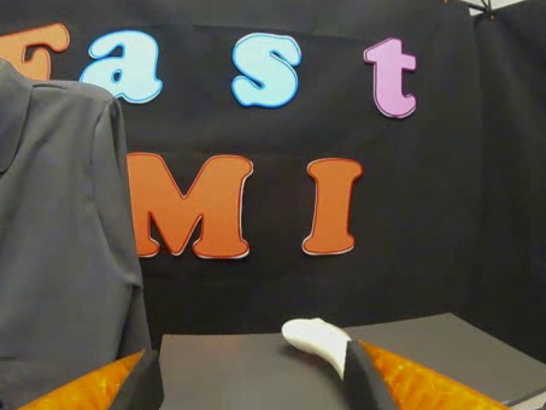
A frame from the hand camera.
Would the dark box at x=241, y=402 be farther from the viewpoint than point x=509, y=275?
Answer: No
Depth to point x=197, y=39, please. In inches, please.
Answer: Approximately 42.3 in
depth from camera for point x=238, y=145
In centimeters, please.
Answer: Approximately 114.6 cm
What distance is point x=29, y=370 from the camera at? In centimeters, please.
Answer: Approximately 39.2 cm
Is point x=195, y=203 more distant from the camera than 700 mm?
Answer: Yes
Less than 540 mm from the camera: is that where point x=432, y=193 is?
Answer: No
